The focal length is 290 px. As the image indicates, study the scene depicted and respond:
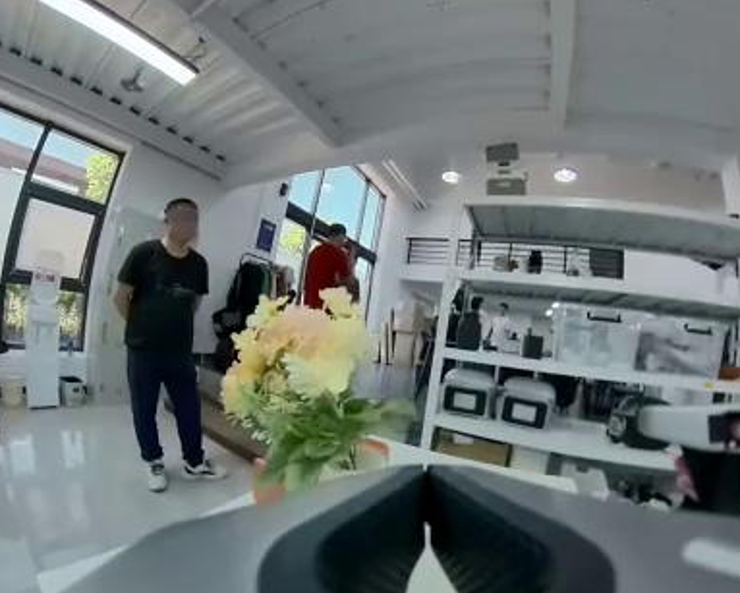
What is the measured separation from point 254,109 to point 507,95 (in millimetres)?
2204

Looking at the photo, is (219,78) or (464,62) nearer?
(464,62)

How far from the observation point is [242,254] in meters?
3.98

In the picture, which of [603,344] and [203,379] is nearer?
[603,344]

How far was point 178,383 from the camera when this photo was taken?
4.984 feet

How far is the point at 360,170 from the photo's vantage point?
259.00 inches

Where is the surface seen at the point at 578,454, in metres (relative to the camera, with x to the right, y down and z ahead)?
(0.957, 0.738, 1.027)

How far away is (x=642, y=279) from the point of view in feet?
16.64

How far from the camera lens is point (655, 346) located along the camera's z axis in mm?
1034

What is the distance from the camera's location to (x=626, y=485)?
114.1 cm

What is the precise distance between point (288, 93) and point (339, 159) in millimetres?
806

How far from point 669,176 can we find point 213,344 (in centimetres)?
867.5

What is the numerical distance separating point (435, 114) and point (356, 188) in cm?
452.1

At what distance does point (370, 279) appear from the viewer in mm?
7075

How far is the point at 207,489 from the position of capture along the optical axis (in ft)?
4.83

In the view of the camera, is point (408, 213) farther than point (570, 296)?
Yes

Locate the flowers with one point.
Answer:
[298,377]

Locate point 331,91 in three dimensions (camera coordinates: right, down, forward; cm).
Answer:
(-35.5, -167.3, 217.1)
